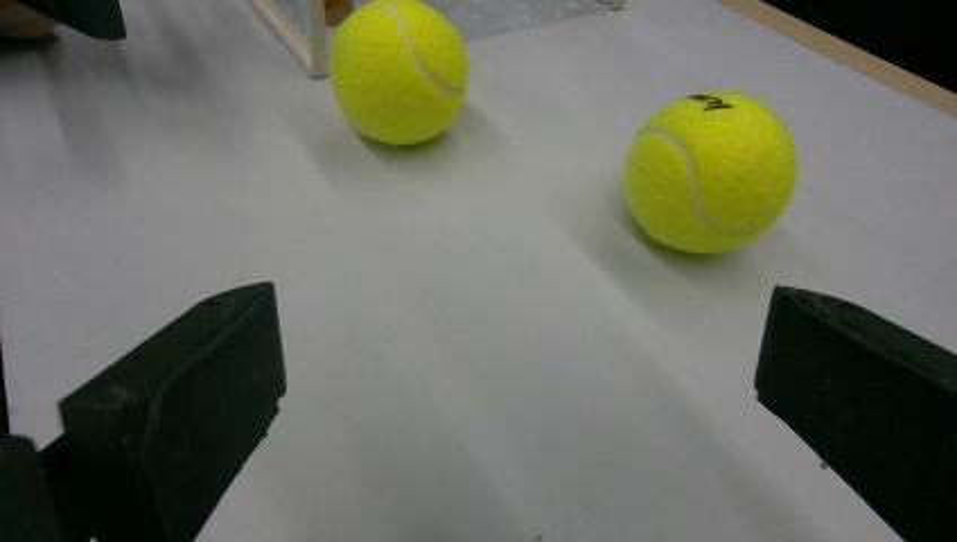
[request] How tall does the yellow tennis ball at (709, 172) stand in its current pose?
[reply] 66 millimeters
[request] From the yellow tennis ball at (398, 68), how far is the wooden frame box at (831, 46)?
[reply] 411 millimeters
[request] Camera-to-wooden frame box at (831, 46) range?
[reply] 419 millimeters
